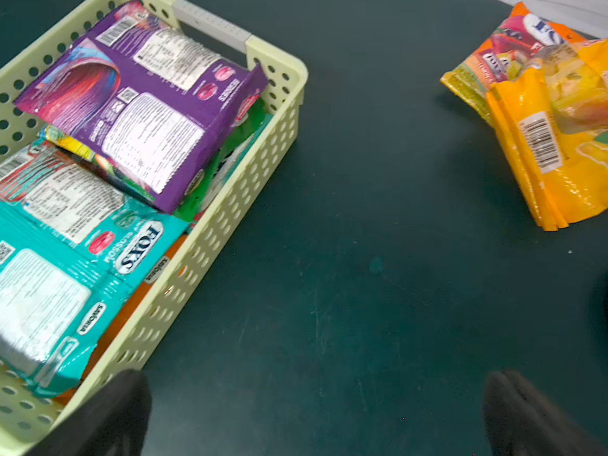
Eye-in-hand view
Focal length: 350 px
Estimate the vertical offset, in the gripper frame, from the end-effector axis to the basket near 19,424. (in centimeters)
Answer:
10.7 centimeters down
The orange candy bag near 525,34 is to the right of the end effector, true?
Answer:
yes
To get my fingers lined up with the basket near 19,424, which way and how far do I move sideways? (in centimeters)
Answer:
16.3 centimeters to the left
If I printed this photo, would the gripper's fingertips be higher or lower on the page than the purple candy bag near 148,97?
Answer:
lower
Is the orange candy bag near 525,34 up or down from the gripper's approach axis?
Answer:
up
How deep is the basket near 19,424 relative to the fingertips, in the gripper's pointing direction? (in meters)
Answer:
about 0.057 meters
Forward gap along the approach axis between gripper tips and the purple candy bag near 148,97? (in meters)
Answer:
about 0.231 meters
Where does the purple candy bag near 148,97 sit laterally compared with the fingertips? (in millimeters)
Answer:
137 millimeters to the left
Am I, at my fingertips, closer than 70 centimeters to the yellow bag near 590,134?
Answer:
yes
